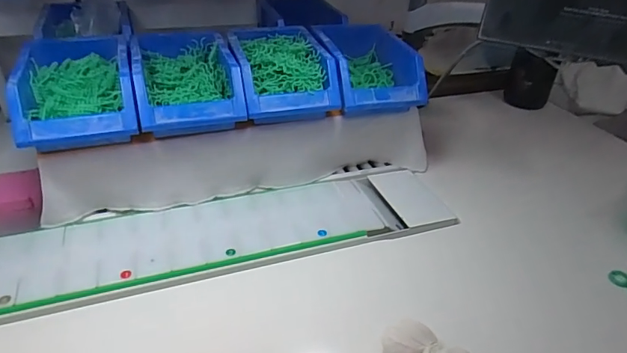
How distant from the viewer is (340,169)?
0.70 meters

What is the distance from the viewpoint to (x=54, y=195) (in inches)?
21.29

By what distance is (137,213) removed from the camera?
580mm

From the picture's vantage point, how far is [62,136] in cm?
49.0

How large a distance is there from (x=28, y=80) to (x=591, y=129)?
983mm

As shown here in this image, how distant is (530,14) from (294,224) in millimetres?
404

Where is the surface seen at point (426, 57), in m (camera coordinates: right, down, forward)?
(0.278, -0.291, 1.101)

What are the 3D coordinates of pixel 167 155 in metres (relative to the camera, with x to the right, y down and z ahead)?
(-0.186, -0.027, 0.573)

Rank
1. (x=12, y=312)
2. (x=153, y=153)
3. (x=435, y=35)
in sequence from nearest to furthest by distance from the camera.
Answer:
(x=12, y=312) < (x=153, y=153) < (x=435, y=35)

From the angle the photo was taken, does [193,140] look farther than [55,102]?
Yes

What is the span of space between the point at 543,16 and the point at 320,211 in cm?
37.9

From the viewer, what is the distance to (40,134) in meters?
0.48

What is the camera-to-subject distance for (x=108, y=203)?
22.74 inches

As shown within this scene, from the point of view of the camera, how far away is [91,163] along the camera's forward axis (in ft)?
1.79

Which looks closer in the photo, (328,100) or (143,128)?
(143,128)

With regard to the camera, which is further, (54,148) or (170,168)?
(170,168)

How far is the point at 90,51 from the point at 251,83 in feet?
0.73

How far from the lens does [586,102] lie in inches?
42.94

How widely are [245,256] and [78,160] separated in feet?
0.76

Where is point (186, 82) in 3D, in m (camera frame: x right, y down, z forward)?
(-0.161, -0.119, 0.570)

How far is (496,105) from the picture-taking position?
1.03 meters

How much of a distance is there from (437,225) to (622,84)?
83.7 cm

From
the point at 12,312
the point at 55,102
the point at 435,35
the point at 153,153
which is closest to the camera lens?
the point at 12,312
